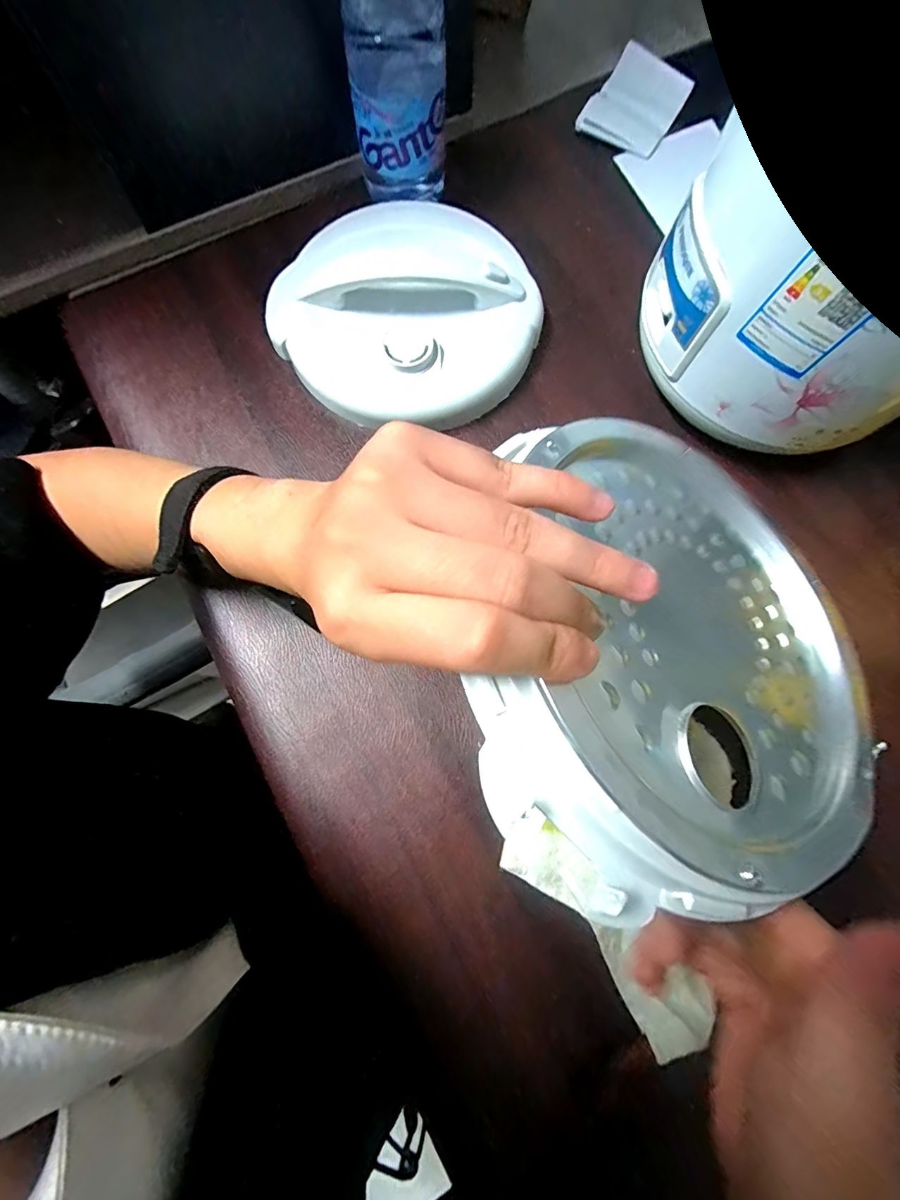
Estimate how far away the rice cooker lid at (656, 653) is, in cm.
19.2
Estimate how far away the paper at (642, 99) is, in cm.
43.4
